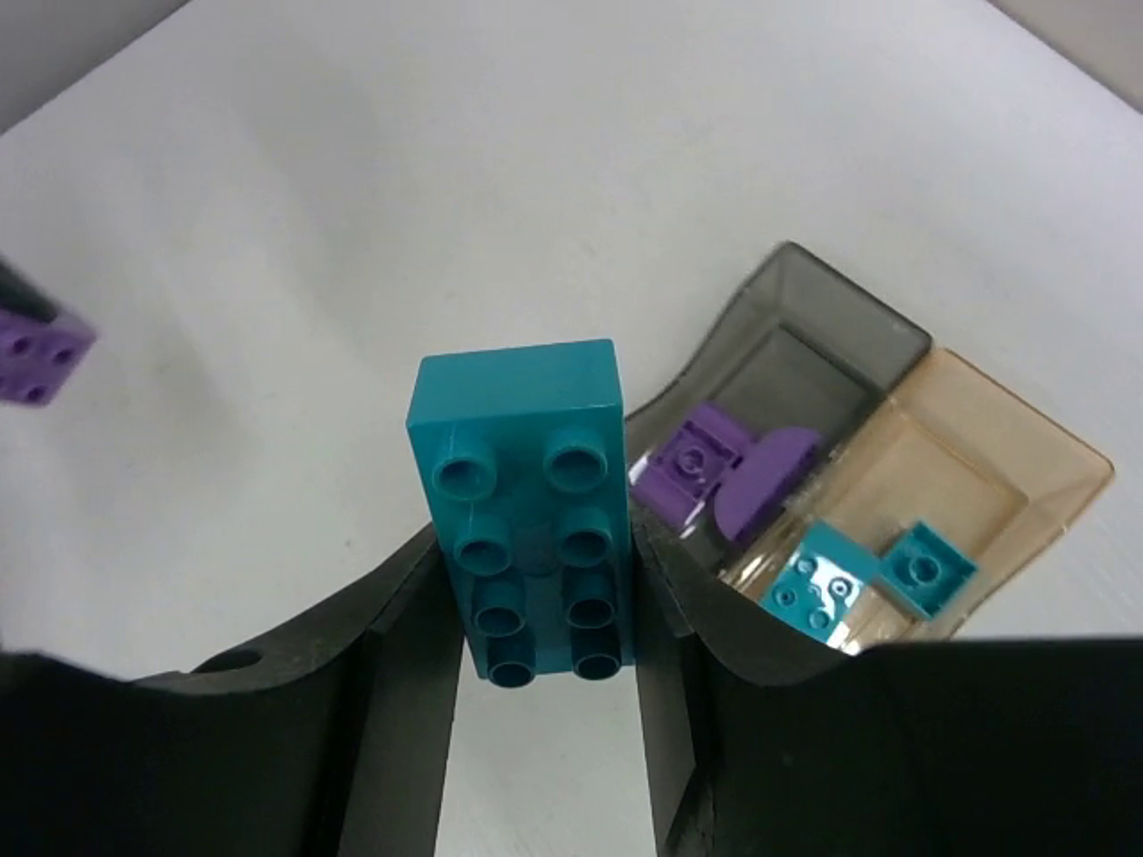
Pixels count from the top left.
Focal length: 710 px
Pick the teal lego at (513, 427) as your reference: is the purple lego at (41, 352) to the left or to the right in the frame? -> Left
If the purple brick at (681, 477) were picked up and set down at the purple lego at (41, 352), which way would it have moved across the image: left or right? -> Left
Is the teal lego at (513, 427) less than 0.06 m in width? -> Yes
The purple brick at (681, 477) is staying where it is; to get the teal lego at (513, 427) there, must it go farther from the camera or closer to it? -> Farther
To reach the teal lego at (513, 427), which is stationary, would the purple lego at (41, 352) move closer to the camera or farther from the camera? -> Closer
